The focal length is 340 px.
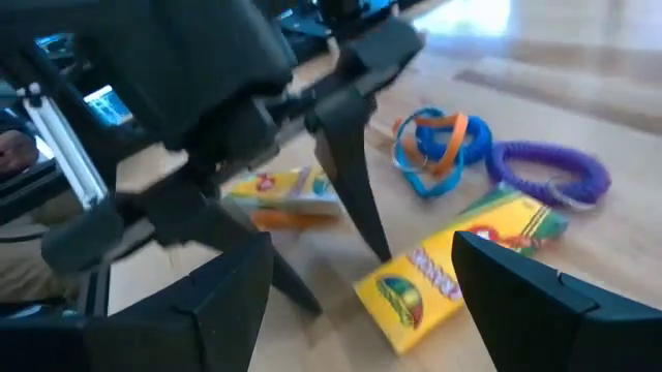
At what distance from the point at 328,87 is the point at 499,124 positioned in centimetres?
13.7

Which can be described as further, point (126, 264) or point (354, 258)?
point (126, 264)

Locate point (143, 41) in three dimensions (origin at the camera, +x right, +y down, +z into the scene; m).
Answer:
(-0.050, -0.037, 0.085)

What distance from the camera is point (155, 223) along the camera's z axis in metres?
0.133

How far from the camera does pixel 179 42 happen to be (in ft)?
0.285

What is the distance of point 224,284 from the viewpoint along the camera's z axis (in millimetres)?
69

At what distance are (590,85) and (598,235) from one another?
0.134 meters

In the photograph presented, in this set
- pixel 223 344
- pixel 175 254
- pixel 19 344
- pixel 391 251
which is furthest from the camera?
pixel 175 254

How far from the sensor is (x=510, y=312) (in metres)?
0.077

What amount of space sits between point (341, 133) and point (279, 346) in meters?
0.105

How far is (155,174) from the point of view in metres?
0.344

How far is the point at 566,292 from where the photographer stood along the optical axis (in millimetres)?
65

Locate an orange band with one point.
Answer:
(452, 144)

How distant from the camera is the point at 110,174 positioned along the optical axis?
37.5 cm

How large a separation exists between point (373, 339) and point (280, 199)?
0.350 feet

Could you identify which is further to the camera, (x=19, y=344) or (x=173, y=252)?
(x=173, y=252)

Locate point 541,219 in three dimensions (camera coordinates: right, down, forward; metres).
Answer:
(0.093, 0.016, 0.151)

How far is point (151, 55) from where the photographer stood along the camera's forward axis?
8.6 centimetres
